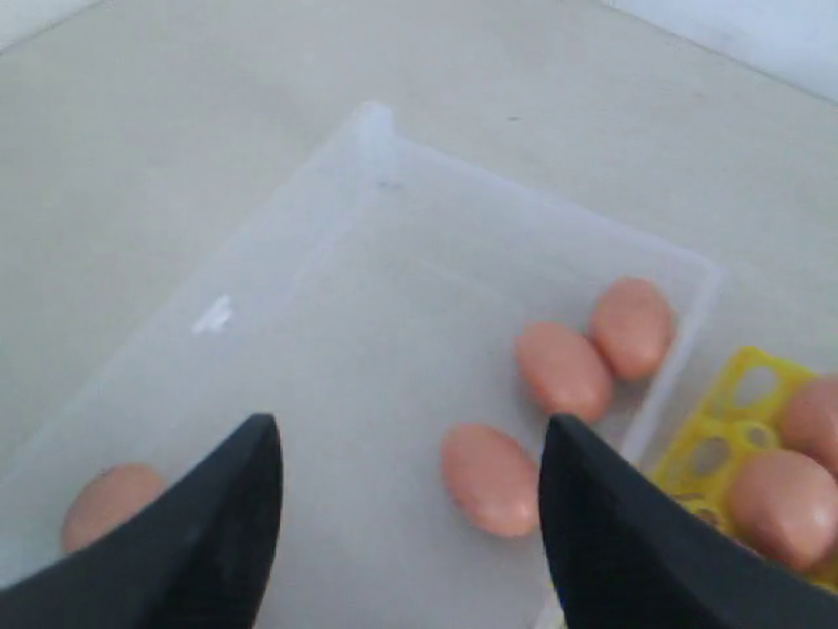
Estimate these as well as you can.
> How far should the hand move laterally to line up with the brown egg at 490,477, in centimetres? Format: JSON Count right as positive.
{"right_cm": 4}
> Along the viewing direction, how far away is the brown egg at 490,477, in centimetres? Format: JSON
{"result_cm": 30}
